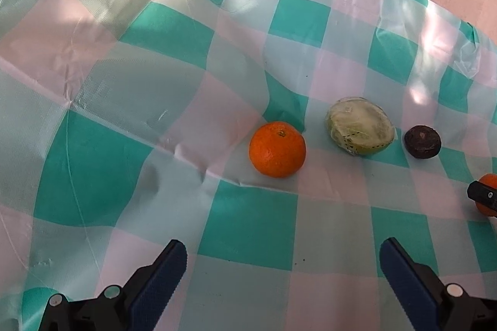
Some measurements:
### If a wiper moved leftward across the whole photo, which would it pass later, the green fruit near x=358, y=125 or the orange fruit near x=277, y=147?
the orange fruit

### If I put my fingers on the right side of the green fruit near x=358, y=125, from the camera's view, are they between the green fruit near x=358, y=125 and the orange fruit near x=277, y=147?
no

### Which way should the dark wrinkled fruit near x=422, y=142 slide to get farther from the centre of the photo, right or left?
right

